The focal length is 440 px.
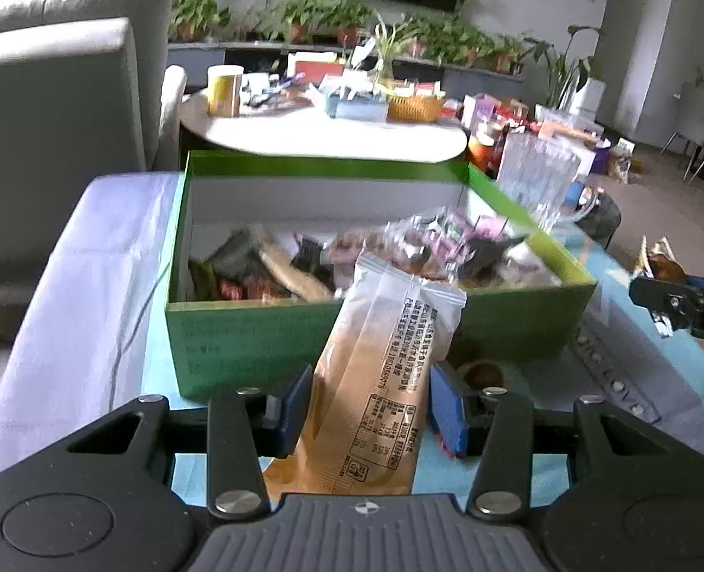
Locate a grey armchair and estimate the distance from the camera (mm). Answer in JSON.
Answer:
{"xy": [17, 120], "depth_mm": 466}

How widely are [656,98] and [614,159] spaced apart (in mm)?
1869

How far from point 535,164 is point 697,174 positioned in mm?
4410

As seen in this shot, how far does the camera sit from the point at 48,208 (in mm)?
650

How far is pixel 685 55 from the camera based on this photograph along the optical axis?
320.4 centimetres

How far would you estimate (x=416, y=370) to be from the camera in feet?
0.498

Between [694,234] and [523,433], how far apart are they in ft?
9.897

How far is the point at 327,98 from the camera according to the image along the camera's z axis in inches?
41.06

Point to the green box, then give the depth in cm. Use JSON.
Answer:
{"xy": [260, 340], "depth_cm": 23.1}

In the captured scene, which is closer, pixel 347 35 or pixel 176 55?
pixel 176 55

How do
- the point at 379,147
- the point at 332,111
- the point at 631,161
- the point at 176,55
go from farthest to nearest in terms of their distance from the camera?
the point at 631,161 → the point at 176,55 → the point at 332,111 → the point at 379,147

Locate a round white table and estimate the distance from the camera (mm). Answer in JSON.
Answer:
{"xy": [320, 138], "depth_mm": 934}

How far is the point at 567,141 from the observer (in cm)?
89.7

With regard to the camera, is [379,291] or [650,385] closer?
[379,291]

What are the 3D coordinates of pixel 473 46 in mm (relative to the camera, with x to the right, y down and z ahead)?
(786, -1550, 2520)

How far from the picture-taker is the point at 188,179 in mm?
345

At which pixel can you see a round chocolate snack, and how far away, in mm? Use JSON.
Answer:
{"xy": [483, 374], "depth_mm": 279}

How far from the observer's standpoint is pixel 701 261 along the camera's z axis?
189.5cm

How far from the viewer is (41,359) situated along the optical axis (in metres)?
0.241

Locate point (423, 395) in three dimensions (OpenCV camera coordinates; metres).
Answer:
(0.024, 0.037, 0.146)

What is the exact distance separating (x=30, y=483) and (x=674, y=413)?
1.269 ft
